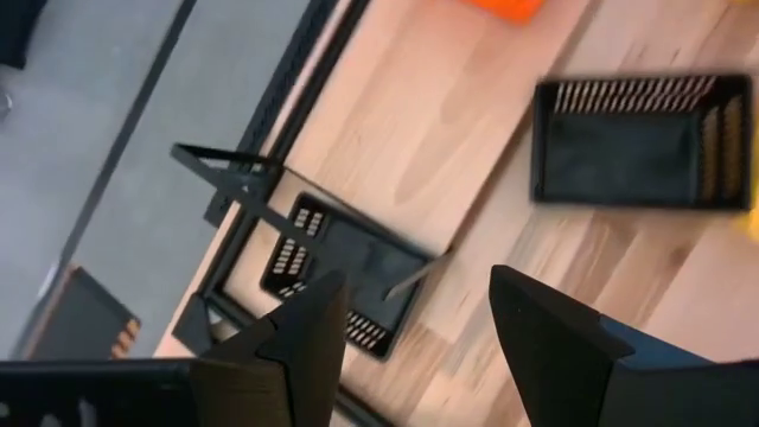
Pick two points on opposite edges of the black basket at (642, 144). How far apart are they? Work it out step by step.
Actual size ≈ 11.1 cm
Edge pixels: (640, 205), (644, 77)
Size in pixels = √((644 − 640)² + (205 − 77)²) = 128 px
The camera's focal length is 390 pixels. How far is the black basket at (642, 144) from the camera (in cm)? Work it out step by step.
Depth = focal length × actual size / size in pixels = 390 × 11.1 / 128 = 33.8 cm
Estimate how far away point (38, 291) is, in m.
1.83
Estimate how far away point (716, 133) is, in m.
0.32
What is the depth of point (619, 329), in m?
0.07
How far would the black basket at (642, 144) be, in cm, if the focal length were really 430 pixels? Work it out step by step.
Depth = focal length × actual size / size in pixels = 430 × 11.1 / 128 = 37.3 cm
